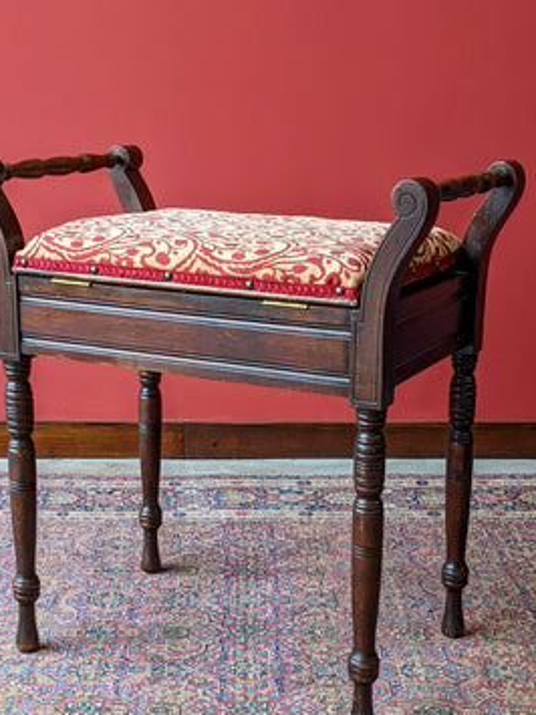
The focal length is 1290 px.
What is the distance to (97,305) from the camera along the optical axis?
79.6 inches

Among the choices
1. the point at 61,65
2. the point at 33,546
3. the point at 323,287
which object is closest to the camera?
the point at 323,287

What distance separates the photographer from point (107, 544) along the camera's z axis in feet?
8.82

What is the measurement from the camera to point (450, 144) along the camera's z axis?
3209 millimetres

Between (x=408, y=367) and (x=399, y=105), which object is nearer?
(x=408, y=367)

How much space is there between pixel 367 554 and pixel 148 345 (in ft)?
1.53

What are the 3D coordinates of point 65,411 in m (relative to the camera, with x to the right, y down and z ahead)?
(-0.52, 0.14, 3.33)

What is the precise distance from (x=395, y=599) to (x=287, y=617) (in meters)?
0.23

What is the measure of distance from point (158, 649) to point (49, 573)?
0.43 m

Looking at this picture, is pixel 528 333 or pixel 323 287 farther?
pixel 528 333

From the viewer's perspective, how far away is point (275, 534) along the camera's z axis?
2751mm

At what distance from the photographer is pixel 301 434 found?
10.8 feet

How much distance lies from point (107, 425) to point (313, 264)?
1576 mm

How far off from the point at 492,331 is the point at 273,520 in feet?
2.70

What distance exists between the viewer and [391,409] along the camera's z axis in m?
3.31

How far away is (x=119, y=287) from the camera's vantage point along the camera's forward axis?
6.55 ft

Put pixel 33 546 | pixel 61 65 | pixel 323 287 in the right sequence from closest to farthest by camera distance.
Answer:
pixel 323 287, pixel 33 546, pixel 61 65

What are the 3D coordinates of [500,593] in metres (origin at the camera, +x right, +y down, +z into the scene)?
(0.45, 0.45, 2.46)

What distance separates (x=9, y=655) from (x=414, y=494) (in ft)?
3.89

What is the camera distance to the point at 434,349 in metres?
2.06

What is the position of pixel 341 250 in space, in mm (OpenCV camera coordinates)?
(104, -150, 1849)

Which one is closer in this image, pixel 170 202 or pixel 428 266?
pixel 428 266

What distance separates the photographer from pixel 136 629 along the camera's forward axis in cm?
228
